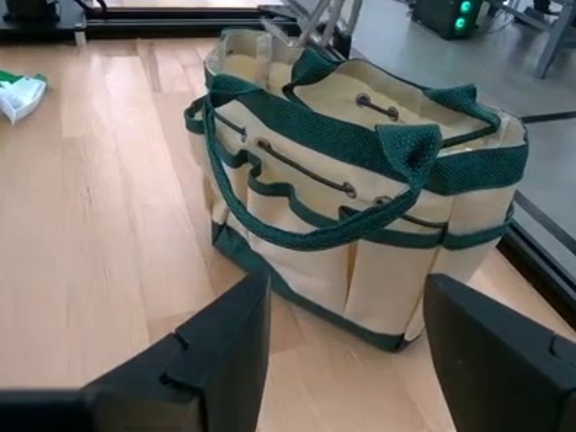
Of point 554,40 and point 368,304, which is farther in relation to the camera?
point 554,40

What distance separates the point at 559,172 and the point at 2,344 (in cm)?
232.3

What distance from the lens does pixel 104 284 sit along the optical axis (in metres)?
0.333

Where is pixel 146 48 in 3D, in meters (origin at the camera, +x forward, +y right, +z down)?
(0.646, -0.191, -0.226)

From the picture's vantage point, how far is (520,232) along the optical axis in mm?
397

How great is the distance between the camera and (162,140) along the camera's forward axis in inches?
18.82

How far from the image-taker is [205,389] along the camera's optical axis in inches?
2.44

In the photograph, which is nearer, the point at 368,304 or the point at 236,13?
the point at 368,304

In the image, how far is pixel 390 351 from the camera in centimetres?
30.8

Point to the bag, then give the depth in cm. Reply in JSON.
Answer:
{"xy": [346, 217], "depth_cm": 24.7}

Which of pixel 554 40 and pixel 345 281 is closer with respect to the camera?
pixel 345 281

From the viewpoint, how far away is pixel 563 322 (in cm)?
34.5

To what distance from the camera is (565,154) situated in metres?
2.237

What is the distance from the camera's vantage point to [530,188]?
78.43 inches

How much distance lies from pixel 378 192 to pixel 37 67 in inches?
20.02

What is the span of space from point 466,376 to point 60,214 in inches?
14.47

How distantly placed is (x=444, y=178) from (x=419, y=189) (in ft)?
0.050

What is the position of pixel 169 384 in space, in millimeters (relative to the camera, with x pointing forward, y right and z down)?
(61, -15, 22)
